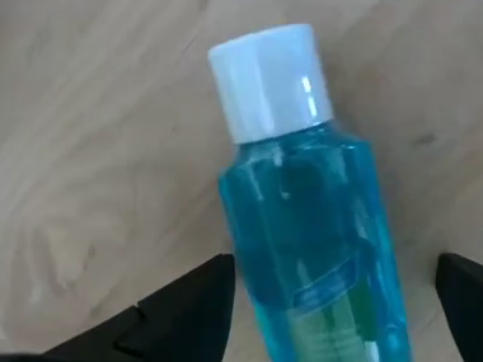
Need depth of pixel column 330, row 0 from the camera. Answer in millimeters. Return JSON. {"answer_mm": 84}
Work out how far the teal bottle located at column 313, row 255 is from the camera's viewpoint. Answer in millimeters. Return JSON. {"answer_mm": 80}
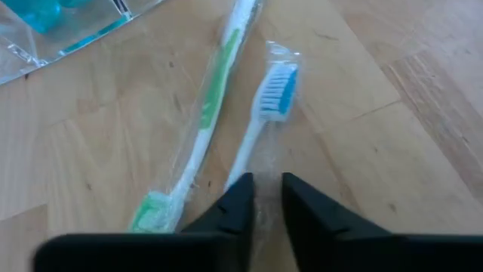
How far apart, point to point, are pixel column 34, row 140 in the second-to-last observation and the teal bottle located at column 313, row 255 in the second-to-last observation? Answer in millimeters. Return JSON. {"answer_mm": 75}
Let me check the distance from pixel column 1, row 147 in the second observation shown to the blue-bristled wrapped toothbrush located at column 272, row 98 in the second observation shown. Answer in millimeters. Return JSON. {"answer_mm": 149}
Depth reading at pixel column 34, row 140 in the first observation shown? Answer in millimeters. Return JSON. {"answer_mm": 109}
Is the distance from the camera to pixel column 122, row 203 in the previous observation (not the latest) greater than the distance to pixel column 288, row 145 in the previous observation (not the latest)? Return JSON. {"answer": true}
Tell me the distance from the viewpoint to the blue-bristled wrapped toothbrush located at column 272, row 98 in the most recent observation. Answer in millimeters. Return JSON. {"answer_mm": 109}
